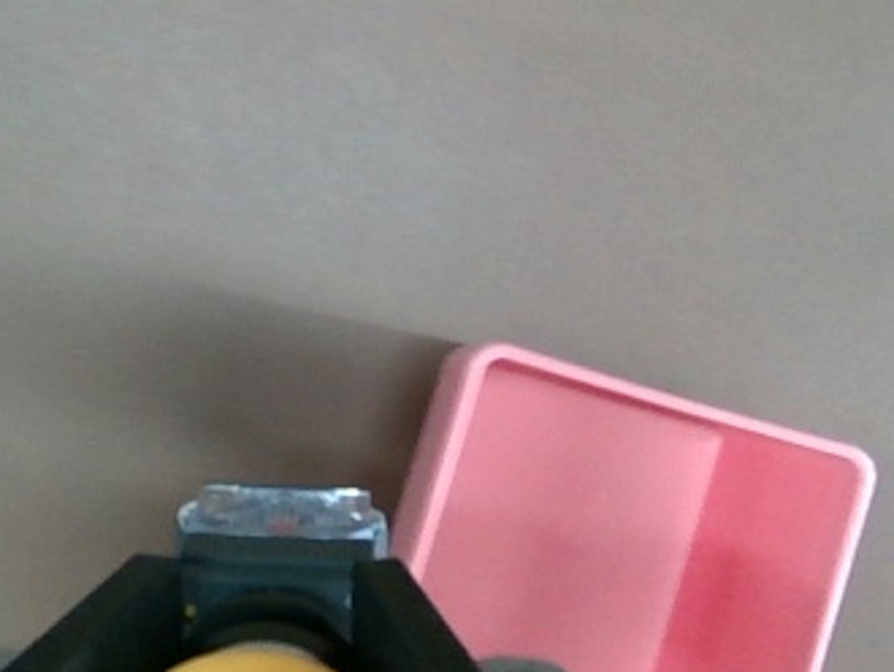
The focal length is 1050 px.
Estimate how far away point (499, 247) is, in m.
0.328
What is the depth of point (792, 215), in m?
0.334
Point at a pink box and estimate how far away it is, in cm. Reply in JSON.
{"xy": [616, 529], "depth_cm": 33.0}
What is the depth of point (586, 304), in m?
0.330
